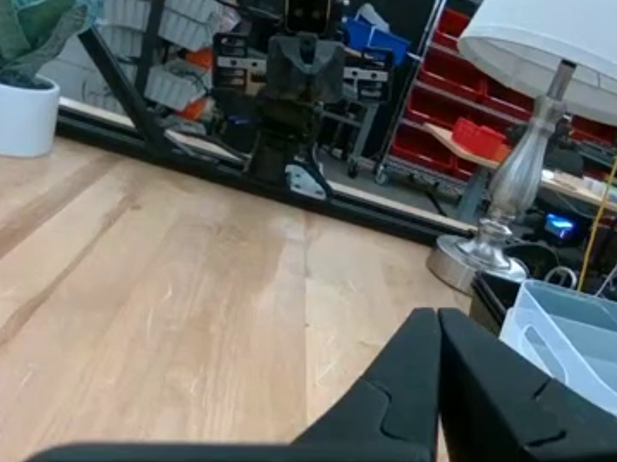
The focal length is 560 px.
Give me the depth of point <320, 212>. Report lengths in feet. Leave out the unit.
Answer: 2.5
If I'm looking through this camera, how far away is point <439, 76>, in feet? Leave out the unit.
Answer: 14.6
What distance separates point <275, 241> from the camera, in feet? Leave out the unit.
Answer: 2.0
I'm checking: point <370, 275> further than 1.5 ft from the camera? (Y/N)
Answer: Y
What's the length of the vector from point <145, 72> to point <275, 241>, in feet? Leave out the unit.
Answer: 7.3
